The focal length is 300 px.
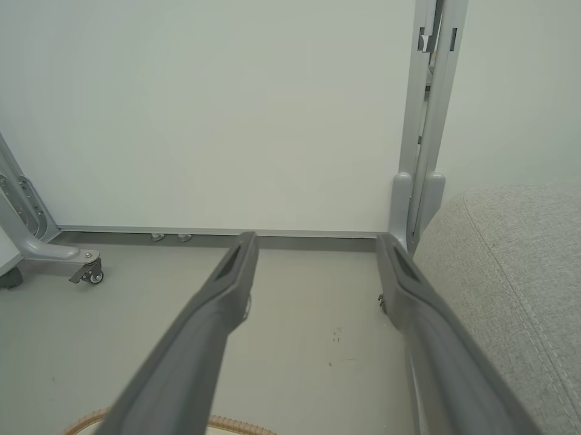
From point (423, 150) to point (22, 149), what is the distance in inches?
38.10

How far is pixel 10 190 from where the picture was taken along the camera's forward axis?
0.77m

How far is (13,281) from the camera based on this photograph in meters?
0.79

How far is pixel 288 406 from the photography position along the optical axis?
481mm

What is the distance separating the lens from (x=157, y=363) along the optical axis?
0.07 meters

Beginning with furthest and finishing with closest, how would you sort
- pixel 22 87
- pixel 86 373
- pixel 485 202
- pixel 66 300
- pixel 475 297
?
1. pixel 66 300
2. pixel 22 87
3. pixel 86 373
4. pixel 485 202
5. pixel 475 297

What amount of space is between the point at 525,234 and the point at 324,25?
458 millimetres

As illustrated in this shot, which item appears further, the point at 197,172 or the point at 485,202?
the point at 197,172

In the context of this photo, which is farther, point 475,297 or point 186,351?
point 475,297

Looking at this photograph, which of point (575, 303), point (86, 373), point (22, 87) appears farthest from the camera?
point (22, 87)

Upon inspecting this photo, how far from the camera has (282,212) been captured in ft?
2.41

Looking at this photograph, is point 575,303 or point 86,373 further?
point 86,373

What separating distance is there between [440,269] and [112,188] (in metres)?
0.78

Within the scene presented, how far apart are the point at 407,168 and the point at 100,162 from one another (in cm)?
72.5

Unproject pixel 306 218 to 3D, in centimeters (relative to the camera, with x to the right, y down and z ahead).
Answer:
(3.9, 0.3, 73.2)

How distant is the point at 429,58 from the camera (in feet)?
1.68

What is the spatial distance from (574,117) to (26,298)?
4.217 ft

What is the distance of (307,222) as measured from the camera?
73.7 cm

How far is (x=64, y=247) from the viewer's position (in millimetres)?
767

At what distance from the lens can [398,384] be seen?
1.601ft

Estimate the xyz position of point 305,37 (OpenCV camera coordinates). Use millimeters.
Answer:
(26, -322, 524)

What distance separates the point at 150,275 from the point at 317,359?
490 mm

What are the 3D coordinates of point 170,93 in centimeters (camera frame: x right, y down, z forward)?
(-24.6, -25.6, 61.7)
